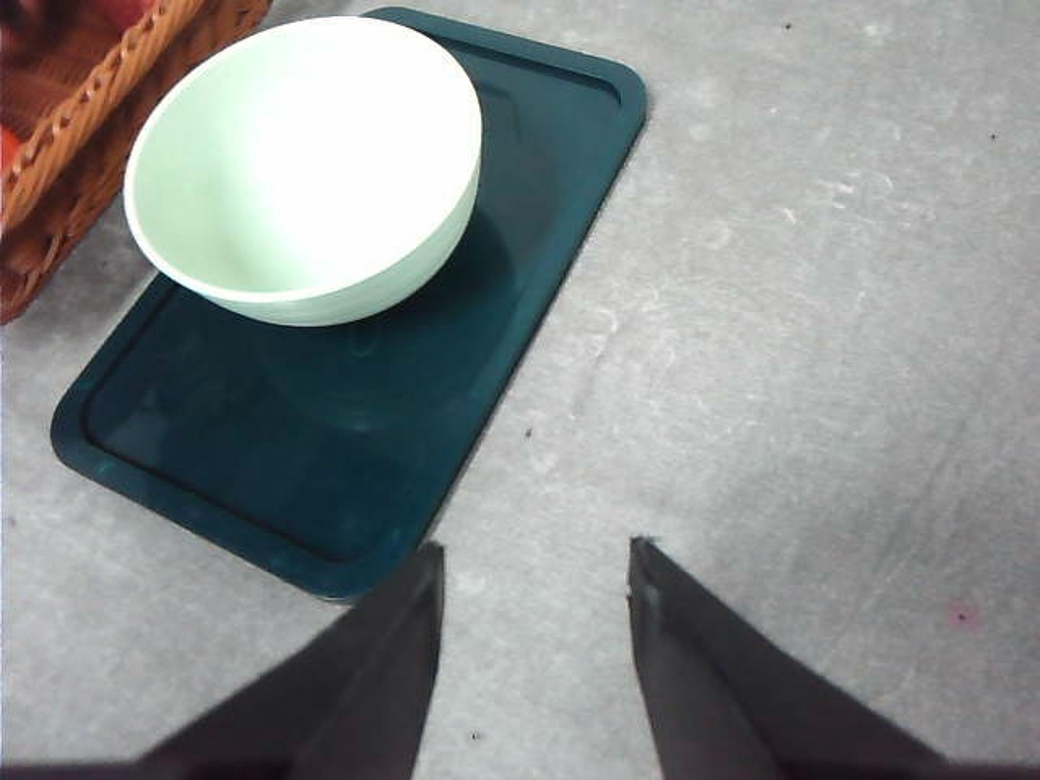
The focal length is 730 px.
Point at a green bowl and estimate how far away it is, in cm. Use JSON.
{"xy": [301, 187], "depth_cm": 32.3}
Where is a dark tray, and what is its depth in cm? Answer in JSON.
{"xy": [309, 447], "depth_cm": 28.6}
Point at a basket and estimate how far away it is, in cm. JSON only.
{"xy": [82, 98], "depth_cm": 29.0}
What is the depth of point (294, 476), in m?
0.281
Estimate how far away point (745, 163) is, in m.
0.326
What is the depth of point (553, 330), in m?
0.302
